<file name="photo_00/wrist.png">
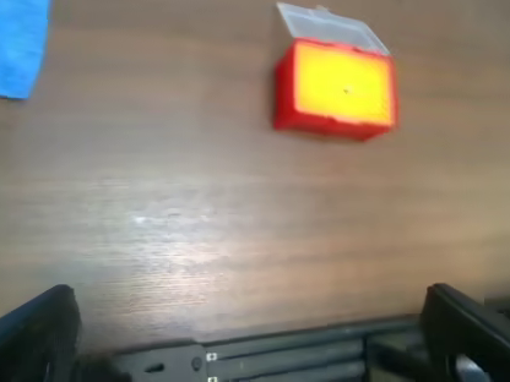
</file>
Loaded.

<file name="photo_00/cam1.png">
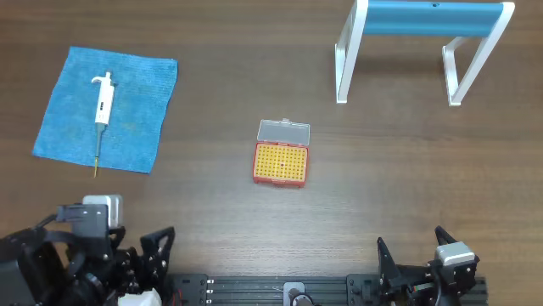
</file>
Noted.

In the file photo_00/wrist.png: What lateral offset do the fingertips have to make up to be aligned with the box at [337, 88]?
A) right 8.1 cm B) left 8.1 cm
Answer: A
